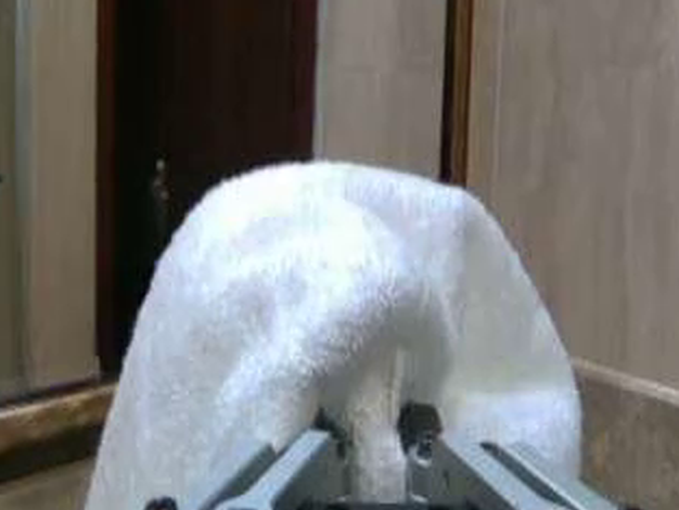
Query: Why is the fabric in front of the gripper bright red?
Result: The fabric isn't red; it's white.
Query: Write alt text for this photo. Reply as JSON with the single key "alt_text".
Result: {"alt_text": "Close view of a white towel at the jaws of a gripper, with pale walls and dark wood behind"}
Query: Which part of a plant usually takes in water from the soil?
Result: The roots
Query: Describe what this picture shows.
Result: A gripper's jaws are at a fluffy white towel that fills much of the view, with pale walls and a dark brown panel behind it.
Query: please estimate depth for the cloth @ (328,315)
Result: It's about 7.4 in away.
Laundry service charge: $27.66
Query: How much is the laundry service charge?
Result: The laundry service charge is $27.66.
